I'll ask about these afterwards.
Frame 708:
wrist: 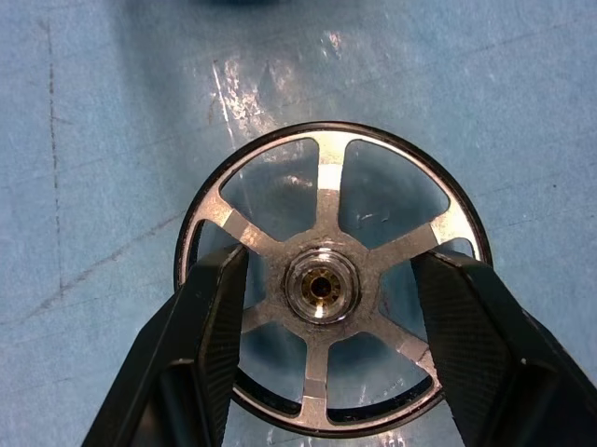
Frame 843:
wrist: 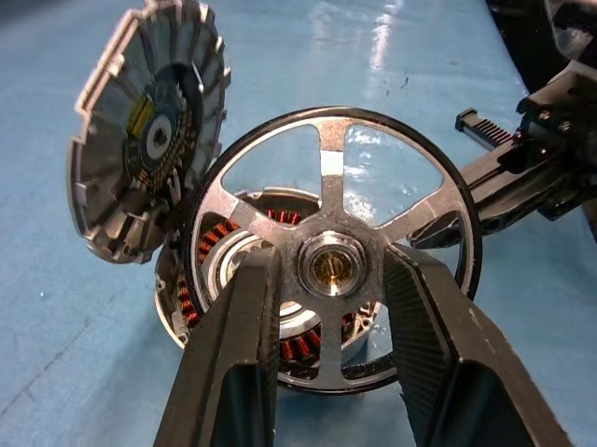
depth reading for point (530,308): 19.2 centimetres.
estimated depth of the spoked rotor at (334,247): 9.5 centimetres.
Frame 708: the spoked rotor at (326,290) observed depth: 9.6 centimetres.
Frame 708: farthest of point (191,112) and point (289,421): Point (191,112).
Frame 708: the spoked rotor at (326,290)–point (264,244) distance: 2.1 centimetres.
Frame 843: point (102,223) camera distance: 10.9 centimetres.
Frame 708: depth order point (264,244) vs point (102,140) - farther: Point (102,140).
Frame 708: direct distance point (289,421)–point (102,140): 10.9 centimetres.
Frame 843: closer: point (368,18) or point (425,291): Point (425,291).
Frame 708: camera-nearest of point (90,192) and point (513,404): Point (513,404).
